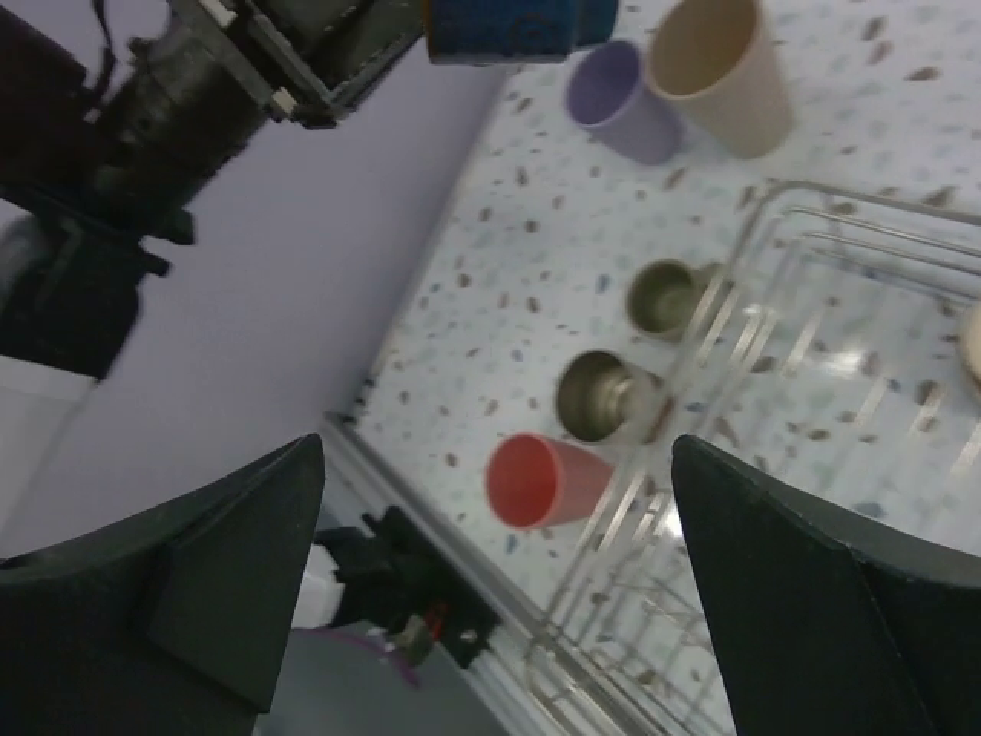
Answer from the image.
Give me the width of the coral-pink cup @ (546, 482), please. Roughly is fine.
9 centimetres

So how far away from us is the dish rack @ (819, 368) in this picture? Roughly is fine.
45 centimetres

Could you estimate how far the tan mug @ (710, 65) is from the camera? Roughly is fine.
48 centimetres

